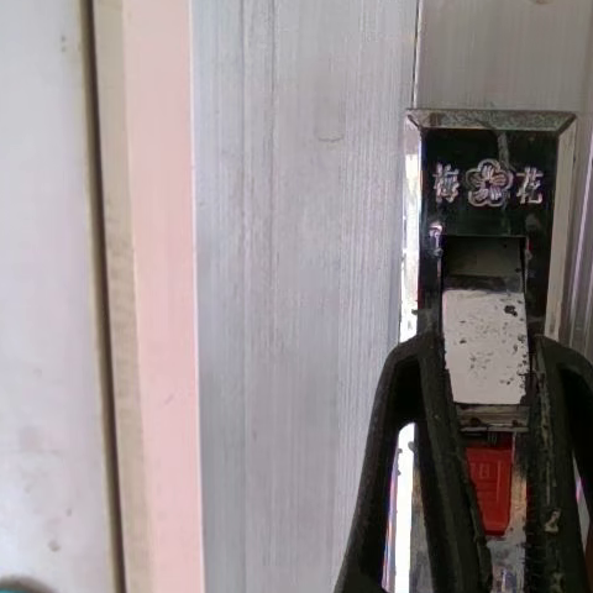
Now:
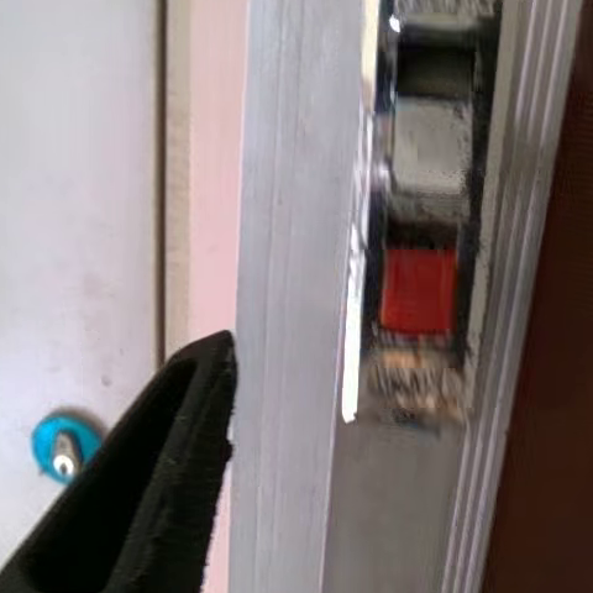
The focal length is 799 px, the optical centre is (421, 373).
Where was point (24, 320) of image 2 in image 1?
out of view
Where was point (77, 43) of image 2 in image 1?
[0, 174]
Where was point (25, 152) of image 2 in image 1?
out of view
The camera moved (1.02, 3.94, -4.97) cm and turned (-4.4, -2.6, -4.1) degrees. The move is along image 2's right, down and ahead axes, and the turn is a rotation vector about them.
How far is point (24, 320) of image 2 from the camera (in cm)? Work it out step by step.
Same point in image 1: out of view, so can't triangulate
Depth by eye ≈ 47.4 cm
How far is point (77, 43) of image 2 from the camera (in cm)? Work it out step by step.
Same point in image 1: (0, 174)
Lens distortion: small
Corrected for the turn = (0, 174) rotated by (4.4, 2.6, 4.1) degrees = (53, 84)
Disparity in y = 84 − 43 = 41 px
Pixels from centre = 84 − 373 = -289 px
Depth = (focal length × move down − pixels from centre × move ahead) ÷ disparity = (799 × 3.94 − (-289) × (-4.97)) ÷ 41 = (3148.06 − 1436.33) ÷ 41 = 1711.73 ÷ 41 = 41.7 cm
